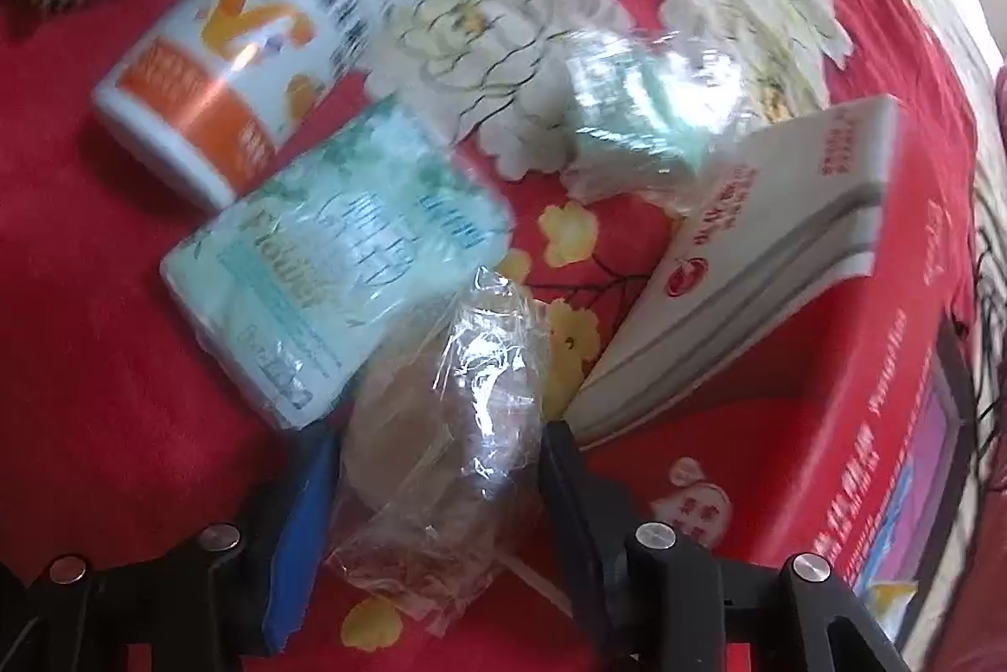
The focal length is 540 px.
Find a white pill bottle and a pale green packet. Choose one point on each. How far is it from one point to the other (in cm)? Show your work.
White pill bottle: at (211, 92), depth ≈ 10.3 cm
Pale green packet: at (369, 225), depth ≈ 12.3 cm
Difference in the image plane ≈ 4.4 cm
Depth difference = 12.3 - 10.3 = 2.0 cm
Straight-line distance = sqrt(difference in the image plane^2 + depth difference^2) = sqrt(4.4^2 + 2.0^2) = 4.8 cm
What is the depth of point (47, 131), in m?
0.117
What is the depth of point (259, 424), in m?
0.125
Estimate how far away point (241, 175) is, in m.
0.117
